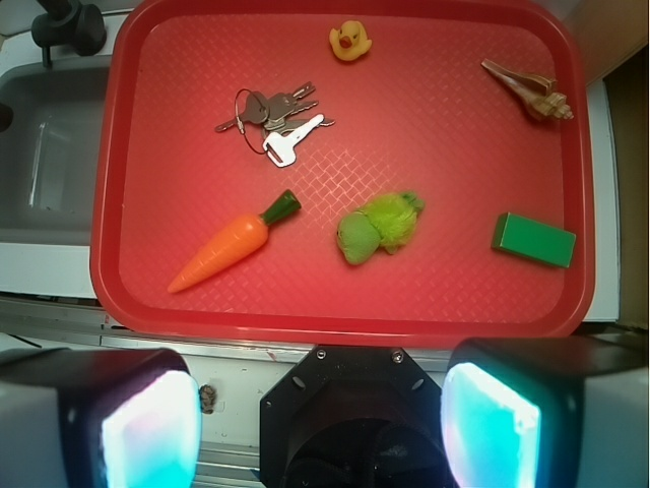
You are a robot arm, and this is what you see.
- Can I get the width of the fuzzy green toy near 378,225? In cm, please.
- approximately 4.2 centimetres
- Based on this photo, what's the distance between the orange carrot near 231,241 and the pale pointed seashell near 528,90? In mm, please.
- approximately 277 millimetres
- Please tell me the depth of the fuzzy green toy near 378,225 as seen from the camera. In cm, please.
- approximately 25.5 centimetres
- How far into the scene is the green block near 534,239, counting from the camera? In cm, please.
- approximately 25.6 centimetres
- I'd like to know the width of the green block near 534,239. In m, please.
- approximately 0.031 metres
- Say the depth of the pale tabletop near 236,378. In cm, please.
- approximately 27.0 centimetres
